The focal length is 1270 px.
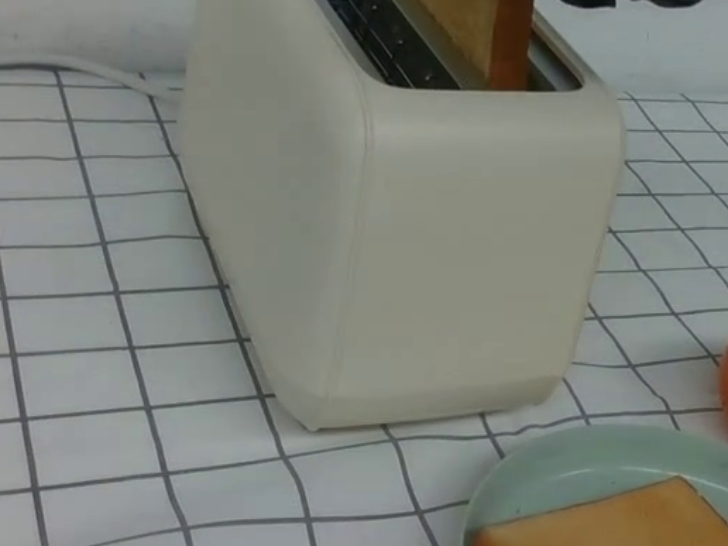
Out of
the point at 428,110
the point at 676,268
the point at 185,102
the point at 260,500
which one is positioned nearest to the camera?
the point at 428,110

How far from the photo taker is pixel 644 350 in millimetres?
648

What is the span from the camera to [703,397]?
0.624 m

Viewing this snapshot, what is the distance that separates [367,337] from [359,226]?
54mm

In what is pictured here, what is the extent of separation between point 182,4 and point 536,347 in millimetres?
366

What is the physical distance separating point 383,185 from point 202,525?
0.150 meters

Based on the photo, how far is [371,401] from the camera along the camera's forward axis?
0.520 metres

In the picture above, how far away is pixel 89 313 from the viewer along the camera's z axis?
1.952ft

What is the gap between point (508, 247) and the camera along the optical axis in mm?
492

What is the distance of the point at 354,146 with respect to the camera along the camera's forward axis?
45.1 centimetres

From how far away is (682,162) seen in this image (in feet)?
2.765

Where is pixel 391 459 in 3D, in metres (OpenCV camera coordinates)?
(0.012, 0.080, 0.546)

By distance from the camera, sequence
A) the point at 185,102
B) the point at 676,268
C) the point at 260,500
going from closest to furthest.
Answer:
the point at 260,500 < the point at 185,102 < the point at 676,268

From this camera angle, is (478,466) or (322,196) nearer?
(322,196)

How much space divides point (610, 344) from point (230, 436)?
0.693 feet

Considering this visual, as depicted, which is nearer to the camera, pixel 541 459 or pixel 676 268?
pixel 541 459

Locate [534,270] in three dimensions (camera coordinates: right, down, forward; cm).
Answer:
(6.8, -0.1, 50.3)

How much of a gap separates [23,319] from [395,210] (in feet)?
0.669

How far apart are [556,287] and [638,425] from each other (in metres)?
0.092

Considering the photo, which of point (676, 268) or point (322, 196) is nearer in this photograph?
point (322, 196)

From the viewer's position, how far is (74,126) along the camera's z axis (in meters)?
0.730

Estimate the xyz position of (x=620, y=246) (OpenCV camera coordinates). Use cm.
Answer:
(15.0, -1.6, 73.5)

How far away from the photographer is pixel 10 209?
65.2 centimetres
